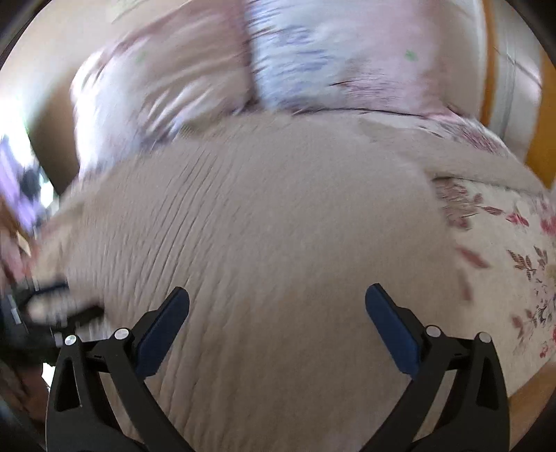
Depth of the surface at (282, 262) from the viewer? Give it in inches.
It's about 5.7 in away.
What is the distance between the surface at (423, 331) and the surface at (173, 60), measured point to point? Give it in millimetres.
503 mm
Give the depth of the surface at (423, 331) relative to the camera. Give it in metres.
About 0.059 m.
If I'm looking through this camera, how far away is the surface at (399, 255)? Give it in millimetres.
About 130 mm from the camera.
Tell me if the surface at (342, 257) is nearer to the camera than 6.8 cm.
no
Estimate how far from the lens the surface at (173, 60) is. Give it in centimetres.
Close to 28.9 cm.
